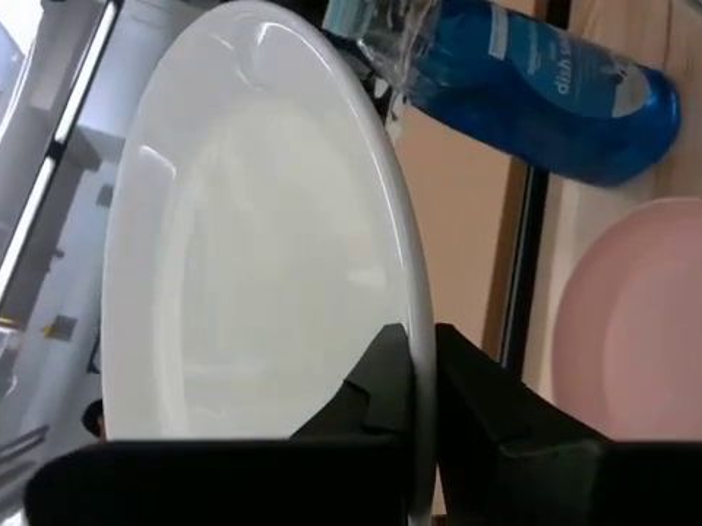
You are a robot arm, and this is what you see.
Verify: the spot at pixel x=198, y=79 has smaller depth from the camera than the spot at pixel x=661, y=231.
yes
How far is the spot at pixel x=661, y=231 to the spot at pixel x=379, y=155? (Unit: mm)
294
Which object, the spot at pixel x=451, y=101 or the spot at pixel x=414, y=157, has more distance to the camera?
spot at pixel x=414, y=157
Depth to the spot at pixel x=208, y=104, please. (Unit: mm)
190
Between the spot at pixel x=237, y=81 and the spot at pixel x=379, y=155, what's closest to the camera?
spot at pixel x=379, y=155
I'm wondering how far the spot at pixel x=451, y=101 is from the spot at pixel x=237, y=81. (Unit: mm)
224
